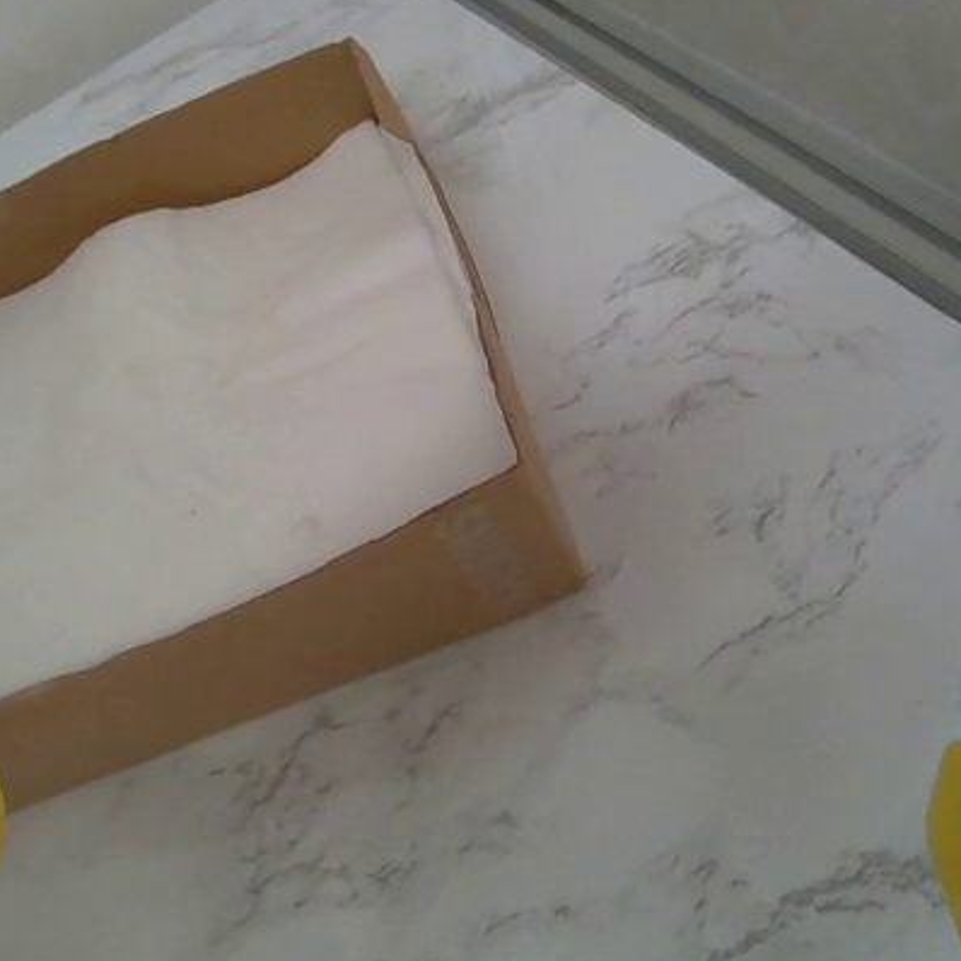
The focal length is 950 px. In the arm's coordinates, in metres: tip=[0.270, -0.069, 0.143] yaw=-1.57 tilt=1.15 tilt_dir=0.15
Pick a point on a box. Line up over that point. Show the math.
Box: at (488, 556)
Going straight down, the gripper lands: below the picture
Error right in the picture: about -0.026 m
Error up in the picture: about 0.086 m
Picture right, in the arm's axes = (cos(yaw), sin(yaw)) = (cos(-1.57), sin(-1.57)) = (0.001, -1.000)
Picture up, in the arm's axes = (-sin(yaw), cos(yaw)) = (1.000, 0.001)
Move = error right * picture right + error up * picture up = -0.026 * (0.001, -1.000) + 0.086 * (1.000, 0.001) = (0.086, 0.026) m
New position = tip + move = (0.270, -0.069) + (0.086, 0.026) = (0.356, -0.043) m
Length of the move = sqrt(0.086^2 + 0.026^2) = 0.090 m
Lined up before moving (within 0.02 m)? 0.090 >= 0.02, so no
